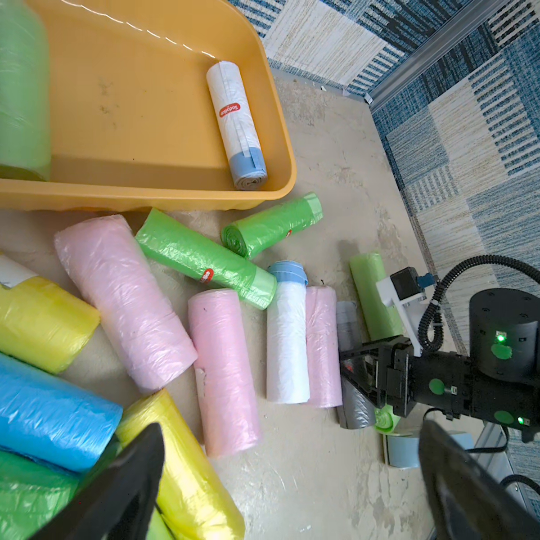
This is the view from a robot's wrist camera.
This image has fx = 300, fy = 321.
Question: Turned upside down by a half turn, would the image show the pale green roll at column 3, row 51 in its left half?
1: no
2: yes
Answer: 1: no

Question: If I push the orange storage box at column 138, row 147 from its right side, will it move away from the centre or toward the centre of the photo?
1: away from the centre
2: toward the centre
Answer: 1: away from the centre

